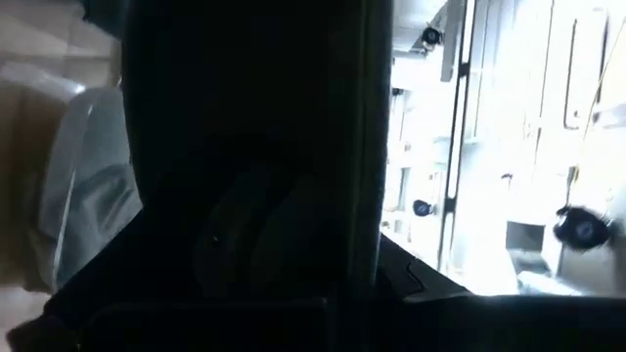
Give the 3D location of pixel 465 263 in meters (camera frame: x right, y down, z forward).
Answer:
(1.365, 0.809, 2.947)

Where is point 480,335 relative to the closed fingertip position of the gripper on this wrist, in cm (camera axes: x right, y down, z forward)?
(0.8, 0.0, -7.3)

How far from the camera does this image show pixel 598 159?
2.237 meters

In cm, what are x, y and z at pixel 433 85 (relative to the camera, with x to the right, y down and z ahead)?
(179.0, -142.8, 492.7)

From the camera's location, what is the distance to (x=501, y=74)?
122.90 inches

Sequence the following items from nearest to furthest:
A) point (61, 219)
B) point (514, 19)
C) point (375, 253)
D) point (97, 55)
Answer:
point (375, 253), point (61, 219), point (97, 55), point (514, 19)

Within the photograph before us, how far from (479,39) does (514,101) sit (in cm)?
67.1

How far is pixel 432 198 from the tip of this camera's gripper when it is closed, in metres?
4.905

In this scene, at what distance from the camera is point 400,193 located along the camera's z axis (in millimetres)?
5046

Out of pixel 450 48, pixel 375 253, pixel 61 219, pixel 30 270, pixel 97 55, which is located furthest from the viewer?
pixel 450 48

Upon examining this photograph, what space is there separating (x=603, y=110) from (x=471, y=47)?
113.5 cm

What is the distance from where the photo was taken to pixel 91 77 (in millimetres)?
368

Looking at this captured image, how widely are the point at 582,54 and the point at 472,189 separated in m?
1.374

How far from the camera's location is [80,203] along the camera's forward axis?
0.269 m

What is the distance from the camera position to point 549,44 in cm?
275.1

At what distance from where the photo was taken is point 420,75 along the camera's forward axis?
516.2 cm

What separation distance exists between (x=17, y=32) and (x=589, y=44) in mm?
3399

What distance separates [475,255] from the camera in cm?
297.5

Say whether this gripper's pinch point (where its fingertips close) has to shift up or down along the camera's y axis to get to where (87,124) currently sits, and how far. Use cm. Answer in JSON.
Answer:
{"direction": "up", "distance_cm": 6.4}

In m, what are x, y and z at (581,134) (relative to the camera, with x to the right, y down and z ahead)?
(2.080, -0.338, 2.485)

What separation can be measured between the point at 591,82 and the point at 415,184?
8.654 ft

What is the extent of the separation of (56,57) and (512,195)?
3.259m

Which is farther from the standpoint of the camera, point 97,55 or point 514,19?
point 514,19

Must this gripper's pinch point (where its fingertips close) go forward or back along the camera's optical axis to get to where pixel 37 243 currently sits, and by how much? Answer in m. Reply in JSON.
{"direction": "forward", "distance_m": 0.135}

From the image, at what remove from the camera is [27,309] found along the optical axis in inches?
12.65

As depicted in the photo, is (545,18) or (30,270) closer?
(30,270)

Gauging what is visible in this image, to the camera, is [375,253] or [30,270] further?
[30,270]
